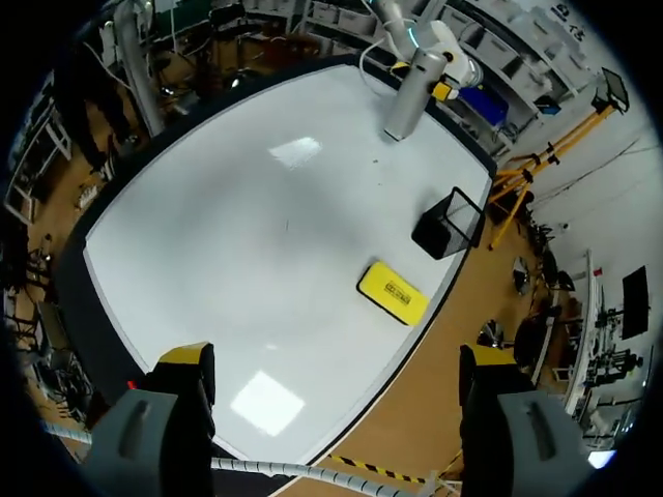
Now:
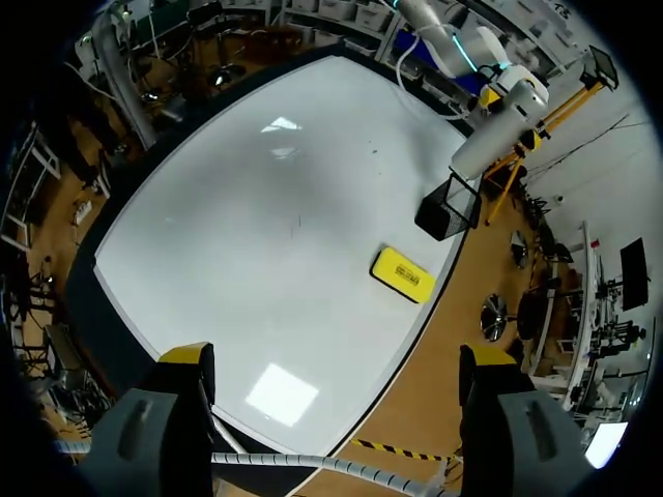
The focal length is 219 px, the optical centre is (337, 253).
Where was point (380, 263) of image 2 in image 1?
[369, 278]
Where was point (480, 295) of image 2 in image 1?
[477, 320]
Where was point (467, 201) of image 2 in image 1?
[470, 219]
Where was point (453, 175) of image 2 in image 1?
[455, 190]
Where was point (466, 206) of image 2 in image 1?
[469, 224]
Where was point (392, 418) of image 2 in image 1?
[376, 438]
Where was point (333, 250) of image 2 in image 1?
[322, 260]
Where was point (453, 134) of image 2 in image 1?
[460, 150]
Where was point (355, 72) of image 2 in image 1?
[366, 83]
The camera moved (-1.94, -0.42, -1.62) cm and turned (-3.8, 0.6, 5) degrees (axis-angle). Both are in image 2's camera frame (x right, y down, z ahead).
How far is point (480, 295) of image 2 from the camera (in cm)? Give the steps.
Same point in image 1: (477, 320)
Lens distortion: too large to triangulate
Estimated depth ~ 134.9 cm
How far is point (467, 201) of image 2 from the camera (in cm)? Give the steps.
Same point in image 1: (470, 219)
Lens distortion: too large to triangulate
Estimated depth ~ 34.6 cm
